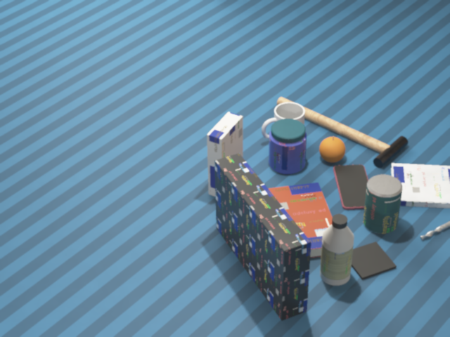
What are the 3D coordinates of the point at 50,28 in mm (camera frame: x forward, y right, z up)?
(2702, -500, 402)

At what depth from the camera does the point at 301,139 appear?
212.7 cm

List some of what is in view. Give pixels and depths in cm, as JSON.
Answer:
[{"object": "bottle", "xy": [337, 252], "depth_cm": 183.8}, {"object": "box", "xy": [262, 236], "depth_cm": 178.6}]

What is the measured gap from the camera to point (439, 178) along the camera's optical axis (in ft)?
6.99

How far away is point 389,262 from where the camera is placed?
193.4 centimetres

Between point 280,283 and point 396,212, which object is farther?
point 396,212

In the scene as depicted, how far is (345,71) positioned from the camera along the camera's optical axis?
8.229 ft

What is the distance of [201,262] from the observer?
6.399 ft

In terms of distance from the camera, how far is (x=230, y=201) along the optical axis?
1894 mm

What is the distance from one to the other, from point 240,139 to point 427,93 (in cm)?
60.3

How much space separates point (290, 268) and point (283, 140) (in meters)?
0.45

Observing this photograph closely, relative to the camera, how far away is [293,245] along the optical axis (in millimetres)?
1717

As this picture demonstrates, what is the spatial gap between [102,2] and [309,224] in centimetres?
115.8

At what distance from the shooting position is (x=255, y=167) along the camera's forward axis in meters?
2.19

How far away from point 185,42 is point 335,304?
1.05m

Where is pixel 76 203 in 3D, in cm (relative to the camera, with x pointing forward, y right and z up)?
(210.3, -33.0, -7.8)

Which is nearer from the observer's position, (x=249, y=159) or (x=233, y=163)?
(x=233, y=163)

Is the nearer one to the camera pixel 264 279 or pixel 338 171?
pixel 264 279
